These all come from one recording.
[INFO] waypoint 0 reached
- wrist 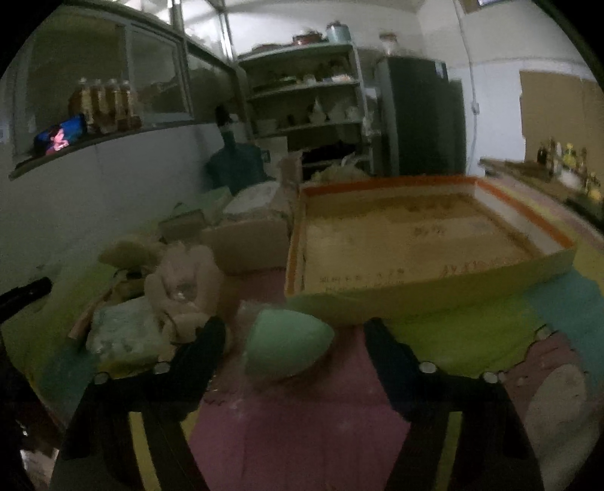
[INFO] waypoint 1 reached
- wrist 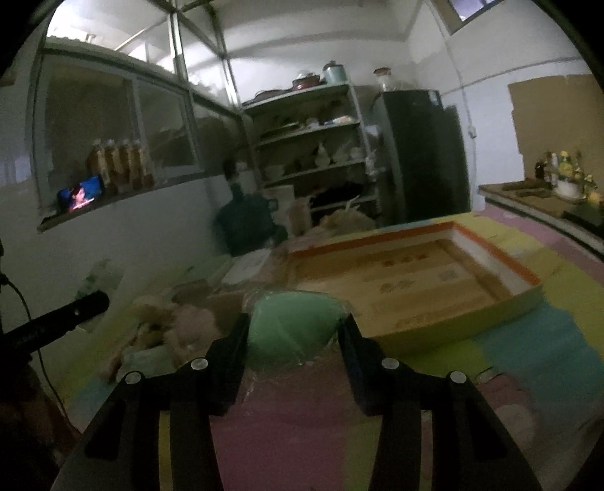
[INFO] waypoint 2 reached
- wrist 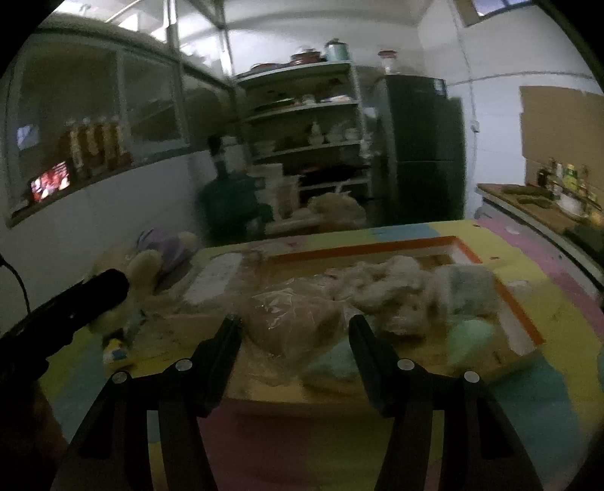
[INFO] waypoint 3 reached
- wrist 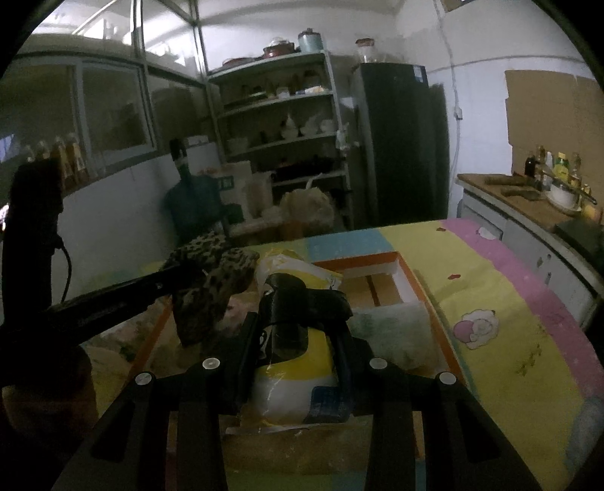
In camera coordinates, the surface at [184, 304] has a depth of 0.5 feet.
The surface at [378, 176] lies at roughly 5.4 feet from the camera.
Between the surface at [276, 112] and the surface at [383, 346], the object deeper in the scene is the surface at [276, 112].
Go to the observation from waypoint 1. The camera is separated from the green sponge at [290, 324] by 0.4 feet.
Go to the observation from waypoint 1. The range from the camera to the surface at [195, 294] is 1.0 feet.
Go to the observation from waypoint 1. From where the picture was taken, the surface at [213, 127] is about 4.8 feet away.
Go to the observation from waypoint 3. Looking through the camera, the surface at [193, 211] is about 3.1 feet away.
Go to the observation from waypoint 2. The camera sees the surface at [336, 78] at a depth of 5.5 feet.
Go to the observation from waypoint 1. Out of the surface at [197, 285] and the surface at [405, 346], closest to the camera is the surface at [405, 346].
